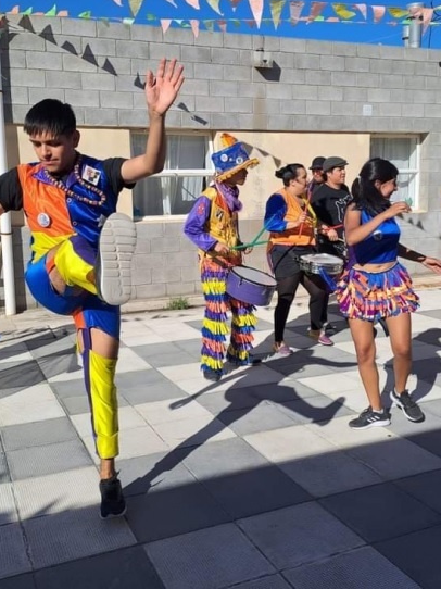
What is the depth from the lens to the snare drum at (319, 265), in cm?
531.6
